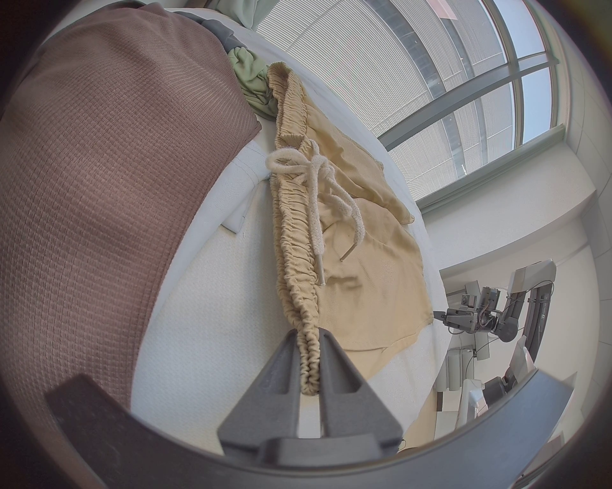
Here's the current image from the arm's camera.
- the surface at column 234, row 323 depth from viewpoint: 82mm
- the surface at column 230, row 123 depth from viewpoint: 100mm
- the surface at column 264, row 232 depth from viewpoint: 117mm
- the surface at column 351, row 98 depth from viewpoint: 938mm
